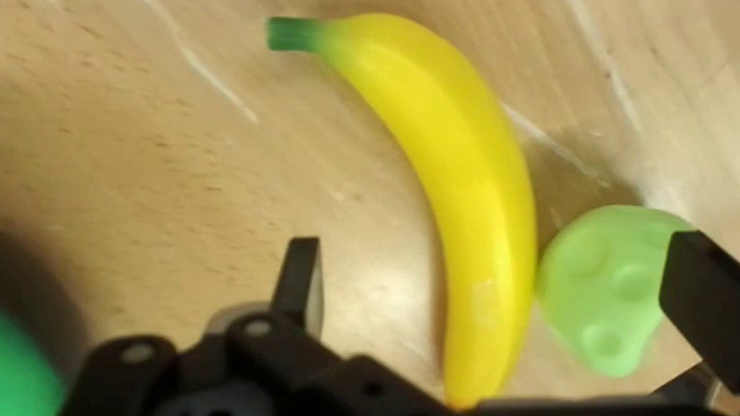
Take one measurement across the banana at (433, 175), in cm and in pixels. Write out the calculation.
Physical size: about 13.5 cm
Opposite edges: (354, 16), (520, 347)
Size in the image = sqrt((520 - 354)^2 + (347 - 16)^2) = 370 px
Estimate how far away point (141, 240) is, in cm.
23.9
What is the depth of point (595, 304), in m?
0.22
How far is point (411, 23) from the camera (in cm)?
20.5
